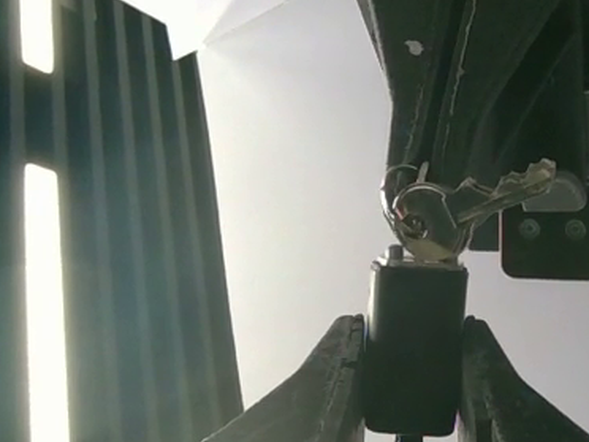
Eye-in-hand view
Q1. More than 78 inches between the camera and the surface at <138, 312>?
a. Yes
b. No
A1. a

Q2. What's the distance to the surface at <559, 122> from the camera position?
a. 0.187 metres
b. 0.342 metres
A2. a

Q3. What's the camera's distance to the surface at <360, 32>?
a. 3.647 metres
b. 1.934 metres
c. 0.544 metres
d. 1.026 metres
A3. d

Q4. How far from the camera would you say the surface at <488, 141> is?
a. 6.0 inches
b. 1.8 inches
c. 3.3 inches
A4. a

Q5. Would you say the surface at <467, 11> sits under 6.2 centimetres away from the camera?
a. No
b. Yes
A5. a

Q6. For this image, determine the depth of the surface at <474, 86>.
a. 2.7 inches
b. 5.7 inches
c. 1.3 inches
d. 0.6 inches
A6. b

